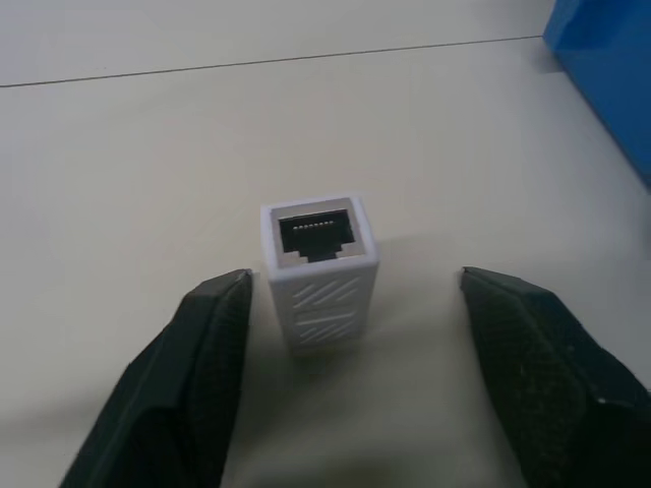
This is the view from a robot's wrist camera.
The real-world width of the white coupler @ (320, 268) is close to 0.8 inches.
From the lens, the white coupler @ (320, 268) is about 3.0 inches away.
